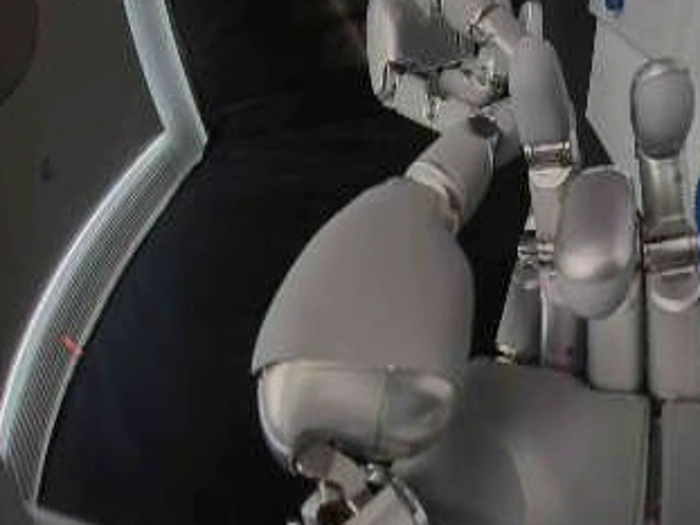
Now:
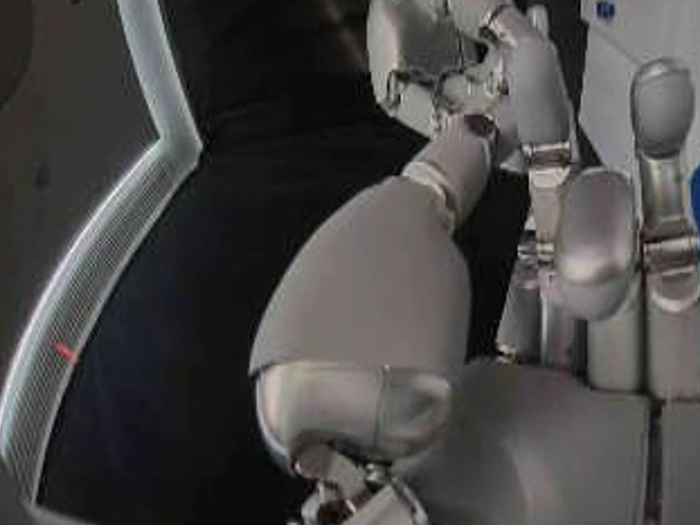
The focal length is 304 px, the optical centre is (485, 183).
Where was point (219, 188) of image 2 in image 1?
[222, 181]
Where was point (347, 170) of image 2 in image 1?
[350, 164]
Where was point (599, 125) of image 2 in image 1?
[606, 120]
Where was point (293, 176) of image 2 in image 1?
[296, 170]
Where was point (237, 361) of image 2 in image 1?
[238, 358]
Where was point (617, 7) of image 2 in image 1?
[627, 0]
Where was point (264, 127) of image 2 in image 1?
[267, 121]
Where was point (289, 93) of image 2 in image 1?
[292, 87]
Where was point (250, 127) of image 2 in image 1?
[253, 121]
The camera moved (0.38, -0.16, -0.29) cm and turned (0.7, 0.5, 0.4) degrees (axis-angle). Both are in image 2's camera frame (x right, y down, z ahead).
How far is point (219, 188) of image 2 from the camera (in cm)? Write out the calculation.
Match in image 1: (222, 181)
Lens distortion: too large to triangulate
Depth ≈ 108.9 cm
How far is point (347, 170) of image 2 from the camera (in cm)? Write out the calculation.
Match in image 1: (350, 164)
Lens distortion: too large to triangulate
Depth ≈ 116.4 cm
